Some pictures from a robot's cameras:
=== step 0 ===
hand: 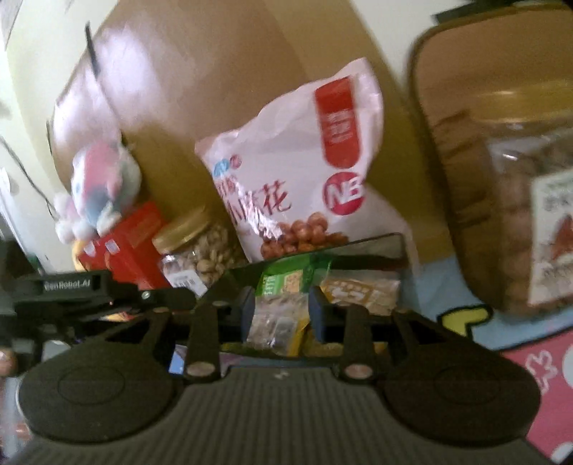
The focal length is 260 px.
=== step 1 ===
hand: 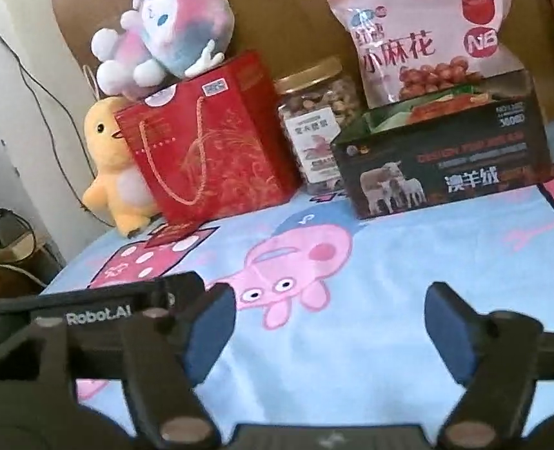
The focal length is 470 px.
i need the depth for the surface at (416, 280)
It's 13.6 inches away.

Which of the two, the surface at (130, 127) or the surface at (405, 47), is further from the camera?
The surface at (130, 127), I'd say.

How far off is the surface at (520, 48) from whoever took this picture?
Somewhere near 20.2 inches.

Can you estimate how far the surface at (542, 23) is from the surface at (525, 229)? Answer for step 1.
I get 13.0 inches.

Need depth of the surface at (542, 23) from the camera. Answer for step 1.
Around 19.3 inches.

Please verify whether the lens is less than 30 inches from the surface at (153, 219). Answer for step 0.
Yep

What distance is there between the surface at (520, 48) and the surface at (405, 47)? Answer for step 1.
Somewhere around 6.0 inches.

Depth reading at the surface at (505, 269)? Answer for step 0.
It's roughly 5.6 inches from the lens.

